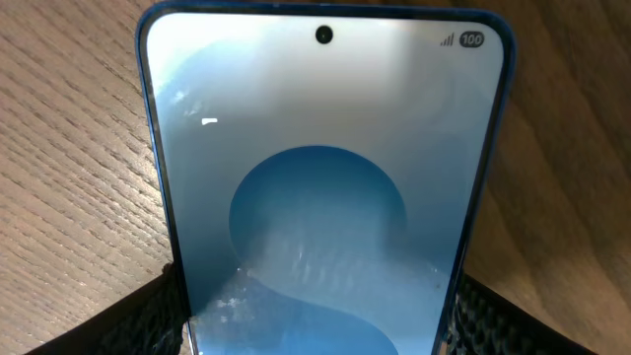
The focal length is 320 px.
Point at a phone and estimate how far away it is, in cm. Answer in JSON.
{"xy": [325, 104], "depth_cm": 6.8}
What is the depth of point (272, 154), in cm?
7.3
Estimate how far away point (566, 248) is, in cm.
9.1
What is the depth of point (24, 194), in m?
0.086
